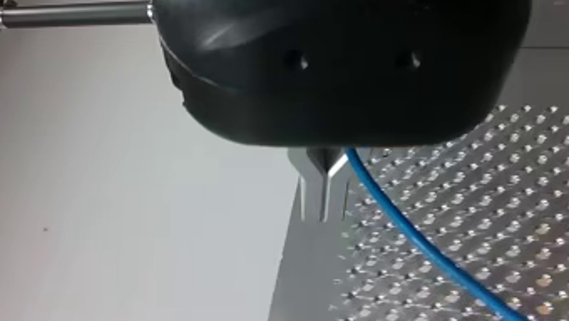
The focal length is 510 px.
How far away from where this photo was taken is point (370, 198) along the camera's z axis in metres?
0.42

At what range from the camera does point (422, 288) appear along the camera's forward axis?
370 mm

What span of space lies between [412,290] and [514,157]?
0.14 meters

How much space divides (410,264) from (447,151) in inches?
4.17

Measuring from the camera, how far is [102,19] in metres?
0.70

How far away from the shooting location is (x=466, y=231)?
0.39 metres

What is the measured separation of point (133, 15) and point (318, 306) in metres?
0.48

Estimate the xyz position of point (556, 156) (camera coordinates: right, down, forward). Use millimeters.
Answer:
(213, -3, 401)

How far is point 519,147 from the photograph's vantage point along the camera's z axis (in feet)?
1.35

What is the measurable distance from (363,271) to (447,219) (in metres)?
0.08

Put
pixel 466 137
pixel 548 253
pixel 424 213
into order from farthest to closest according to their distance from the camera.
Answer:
pixel 466 137
pixel 424 213
pixel 548 253

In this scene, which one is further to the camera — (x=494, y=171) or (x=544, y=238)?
(x=494, y=171)

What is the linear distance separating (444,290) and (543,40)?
252 mm

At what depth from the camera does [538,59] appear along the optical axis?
0.45m

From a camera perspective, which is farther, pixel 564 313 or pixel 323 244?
pixel 323 244

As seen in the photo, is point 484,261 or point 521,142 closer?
point 484,261

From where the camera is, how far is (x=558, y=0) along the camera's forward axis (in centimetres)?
48.4

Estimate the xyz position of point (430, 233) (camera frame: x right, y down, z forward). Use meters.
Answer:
(0.113, 0.056, 0.391)

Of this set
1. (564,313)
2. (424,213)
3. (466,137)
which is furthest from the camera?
(466,137)

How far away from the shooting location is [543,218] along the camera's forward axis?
37.7cm

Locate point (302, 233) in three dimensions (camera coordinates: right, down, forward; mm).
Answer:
(15, 60, 418)

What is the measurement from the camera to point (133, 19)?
26.92 inches

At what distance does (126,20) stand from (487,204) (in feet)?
1.71
